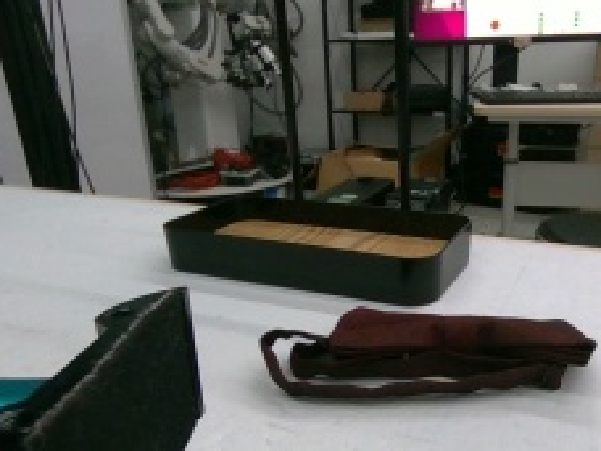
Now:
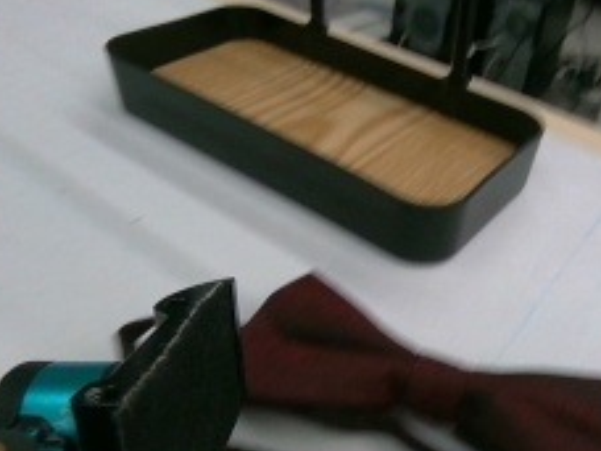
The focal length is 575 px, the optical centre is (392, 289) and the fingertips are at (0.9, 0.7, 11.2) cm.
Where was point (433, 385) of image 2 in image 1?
[461, 326]
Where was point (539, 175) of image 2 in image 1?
[475, 256]
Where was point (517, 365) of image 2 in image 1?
[505, 316]
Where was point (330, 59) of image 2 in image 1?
[311, 219]
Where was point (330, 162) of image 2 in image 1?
[349, 249]
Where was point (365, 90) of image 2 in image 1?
[342, 231]
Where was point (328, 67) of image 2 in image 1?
[310, 224]
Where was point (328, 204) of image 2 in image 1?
[349, 281]
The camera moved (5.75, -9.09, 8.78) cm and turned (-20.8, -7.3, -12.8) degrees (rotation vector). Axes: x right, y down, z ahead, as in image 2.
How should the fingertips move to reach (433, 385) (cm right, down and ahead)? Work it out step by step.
Same point in image 1: (461, 326)
Lens distortion: small
Without the rotation = (461, 326) rotated by (20.8, 7.3, 12.8) degrees = (555, 136)
Disparity in y = 136 − 385 = -249 px
Pixels from centre = 136 − 289 = -153 px
Depth = (focal length × move down − pixels from centre × move ahead) ÷ disparity = (575 × (-9.09) − (-153) × 8.78) ÷ (-249) = (-5226.75 − (-1343.34)) ÷ (-249) = -3883.41 ÷ (-249) = 15.6 cm
Right of the camera = (x − centre x) × depth ÷ focal length = (433 − 392) × 15.6 ÷ 575 = 1.1 cm
Down from the camera = (y − centre y) × depth ÷ focal length = (385 − 289) × 15.6 ÷ 575 = 2.6 cm
From the fingertips = (right, down, depth) − fingertips = (1.1, 2.6, 15.6) − (0.9, 0.7, 11.2) = (0.2, 1.9, 4.4) cm
Would the fingertips close on that exact spot? no
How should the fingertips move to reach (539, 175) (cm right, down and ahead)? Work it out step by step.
Same point in image 1: (475, 256)
Lens distortion: small
Without the rotation = (475, 256) rotated by (20.8, 7.3, 12.8) degrees = (594, 61)
Disparity in y = 61 − 175 = -114 px
Pixels from centre = 61 − 289 = -228 px
Depth = (focal length × move down − pixels from centre × move ahead) ÷ disparity = (575 × (-9.09) − (-228) × 8.78) ÷ (-114) = (-5226.75 − (-2001.84)) ÷ (-114) = -3224.91 ÷ (-114) = 28.3 cm
Right of the camera = (x − centre x) × depth ÷ focal length = (539 − 392) × 28.3 ÷ 575 = 7.2 cm
Down from the camera = (y − centre y) × depth ÷ focal length = (175 − 289) × 28.3 ÷ 575 = -5.6 cm
From the fingertips = (right, down, depth) − fingertips = (7.2, -5.6, 28.3) − (0.9, 0.7, 11.2) = (6.3, -6.3, 17.1) cm
Would the fingertips close on that exact spot? no
